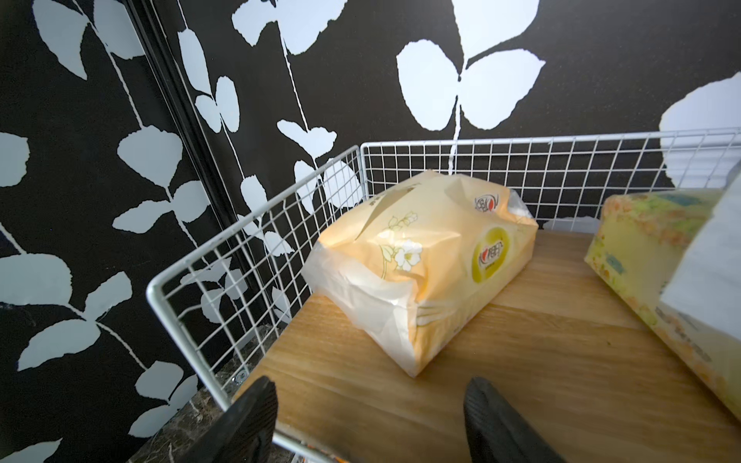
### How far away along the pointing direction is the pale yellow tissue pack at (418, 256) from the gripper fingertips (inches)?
Approx. 1.5 inches.

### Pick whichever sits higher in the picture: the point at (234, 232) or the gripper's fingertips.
In the picture, the point at (234, 232) appears higher than the gripper's fingertips.

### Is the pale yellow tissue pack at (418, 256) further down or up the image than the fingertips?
The pale yellow tissue pack at (418, 256) is further up in the image.

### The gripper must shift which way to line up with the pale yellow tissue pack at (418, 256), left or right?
Hmm, right.

